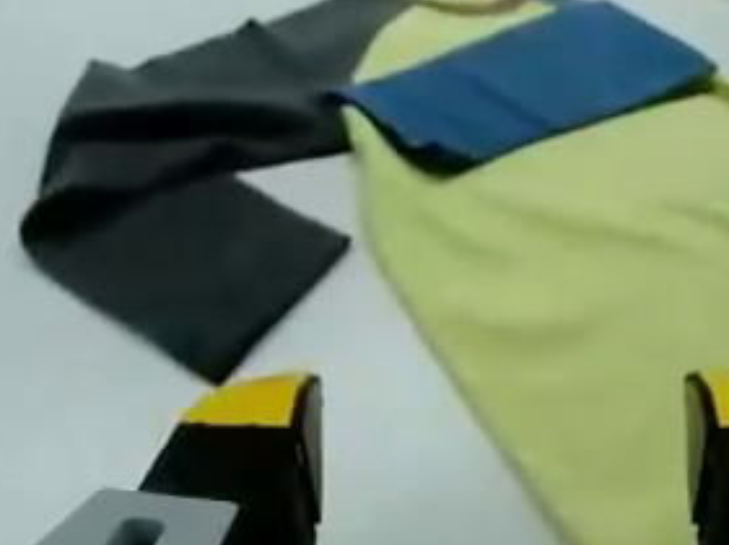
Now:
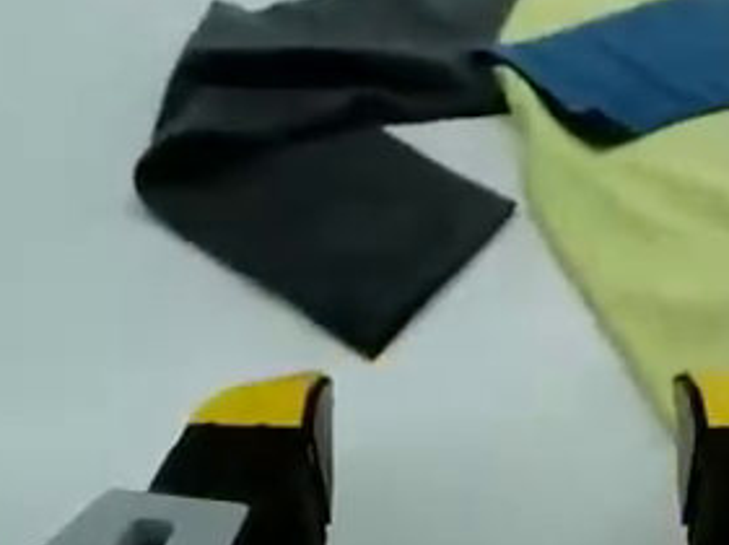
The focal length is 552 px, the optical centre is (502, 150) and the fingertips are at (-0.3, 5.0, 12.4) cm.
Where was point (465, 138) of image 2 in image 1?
[310, 178]
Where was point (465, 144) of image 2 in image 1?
[309, 183]
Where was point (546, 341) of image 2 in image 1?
[379, 367]
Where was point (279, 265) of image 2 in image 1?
[142, 308]
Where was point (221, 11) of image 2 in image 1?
[98, 71]
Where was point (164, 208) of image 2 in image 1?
[46, 260]
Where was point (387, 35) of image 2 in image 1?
[248, 83]
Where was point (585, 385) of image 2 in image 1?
[415, 406]
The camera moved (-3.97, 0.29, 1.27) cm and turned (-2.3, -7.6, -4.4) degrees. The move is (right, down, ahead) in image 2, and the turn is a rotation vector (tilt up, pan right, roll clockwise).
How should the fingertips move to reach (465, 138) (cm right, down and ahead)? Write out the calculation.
Match in image 1: (310, 178)
Lens distortion: too large to triangulate
Estimated depth ≈ 24.6 cm
Right of the camera = (x − centre x) × depth ÷ focal length = (465 − 502) × 24.6 ÷ 552 = -1.6 cm
Down from the camera = (y − centre y) × depth ÷ focal length = (138 − 150) × 24.6 ÷ 552 = -0.5 cm
From the fingertips = (right, down, depth) − fingertips = (-1.6, -0.5, 24.6) − (-0.3, 5.0, 12.4) = (-1.3, -5.5, 12.2) cm
Between the fingers? no
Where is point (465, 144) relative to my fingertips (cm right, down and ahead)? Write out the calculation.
Match in image 1: (309, 183)
Lens distortion: too large to triangulate
Estimated depth ≈ 24.2 cm
Right of the camera = (x − centre x) × depth ÷ focal length = (465 − 502) × 24.2 ÷ 552 = -1.6 cm
Down from the camera = (y − centre y) × depth ÷ focal length = (144 − 150) × 24.2 ÷ 552 = -0.3 cm
From the fingertips = (right, down, depth) − fingertips = (-1.6, -0.3, 24.2) − (-0.3, 5.0, 12.4) = (-1.3, -5.3, 11.8) cm
Between the fingers? no
